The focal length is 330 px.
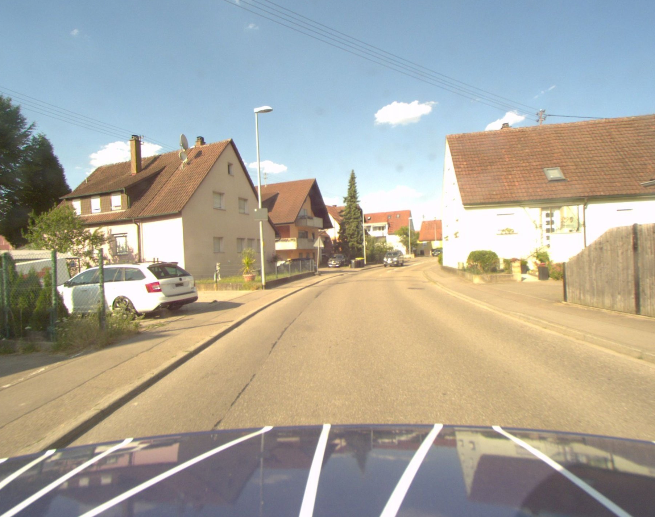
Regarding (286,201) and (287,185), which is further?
(287,185)

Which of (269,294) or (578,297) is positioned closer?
(578,297)

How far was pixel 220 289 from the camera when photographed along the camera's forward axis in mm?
15647

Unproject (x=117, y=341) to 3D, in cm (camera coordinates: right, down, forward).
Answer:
(-395, 155, 617)

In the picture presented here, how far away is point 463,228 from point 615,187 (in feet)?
27.2

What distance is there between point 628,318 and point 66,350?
1062 cm

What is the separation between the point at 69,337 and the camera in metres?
5.81

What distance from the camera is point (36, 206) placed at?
3191cm

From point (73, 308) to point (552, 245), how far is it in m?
20.9

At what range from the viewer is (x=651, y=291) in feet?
20.7

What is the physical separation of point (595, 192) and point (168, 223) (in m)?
24.1

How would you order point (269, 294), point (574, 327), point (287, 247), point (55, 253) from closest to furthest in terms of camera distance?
point (574, 327), point (269, 294), point (55, 253), point (287, 247)

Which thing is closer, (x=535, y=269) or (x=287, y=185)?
(x=535, y=269)

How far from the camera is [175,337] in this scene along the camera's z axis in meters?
6.79

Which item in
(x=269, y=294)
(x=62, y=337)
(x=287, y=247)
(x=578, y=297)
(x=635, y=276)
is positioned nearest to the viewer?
(x=62, y=337)

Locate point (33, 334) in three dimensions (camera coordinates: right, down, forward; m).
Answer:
(-5.59, 1.45, 6.25)

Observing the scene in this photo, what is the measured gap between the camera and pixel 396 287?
18.8m

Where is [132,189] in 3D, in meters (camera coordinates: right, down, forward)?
(-13.33, -4.74, 22.52)

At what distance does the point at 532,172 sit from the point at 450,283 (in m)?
8.85

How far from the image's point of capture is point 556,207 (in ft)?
62.0

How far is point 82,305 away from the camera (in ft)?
27.4

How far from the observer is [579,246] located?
57.3ft

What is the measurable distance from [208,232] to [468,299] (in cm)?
1505
